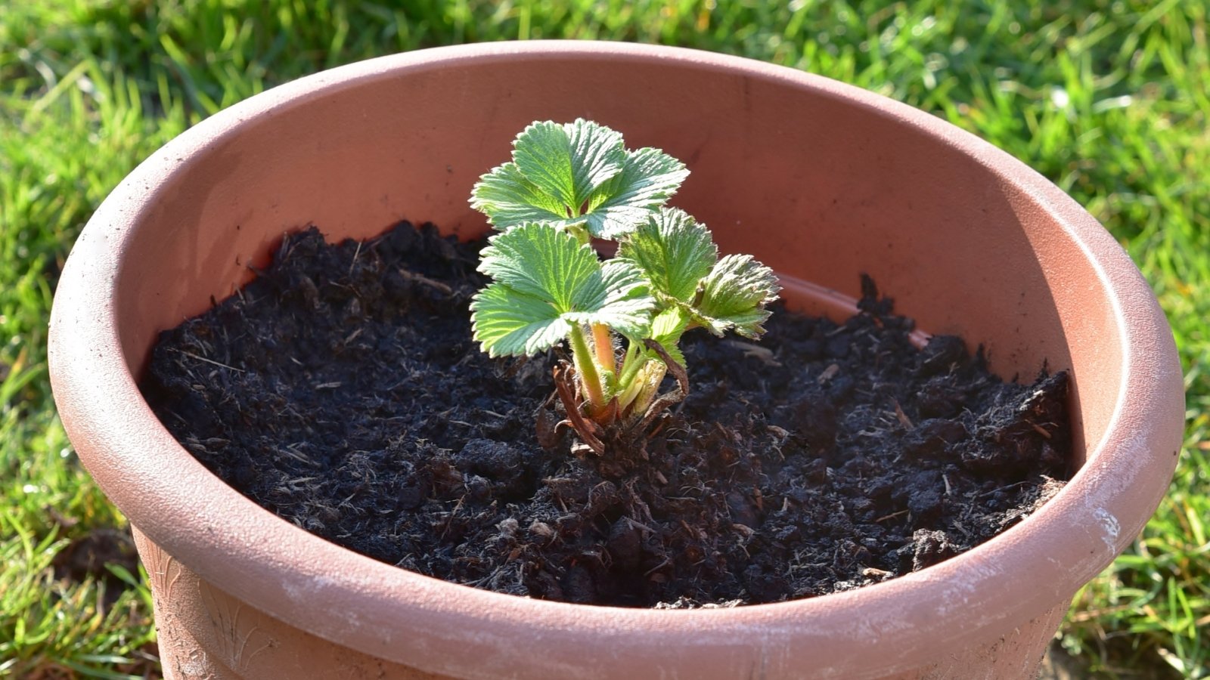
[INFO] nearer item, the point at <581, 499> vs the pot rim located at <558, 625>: pot rim located at <558, 625>
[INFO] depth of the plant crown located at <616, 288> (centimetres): 56.9
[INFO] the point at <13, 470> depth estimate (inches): 33.1
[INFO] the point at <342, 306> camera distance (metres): 0.715
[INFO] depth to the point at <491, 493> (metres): 0.626
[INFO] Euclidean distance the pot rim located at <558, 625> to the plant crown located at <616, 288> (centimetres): 12.1
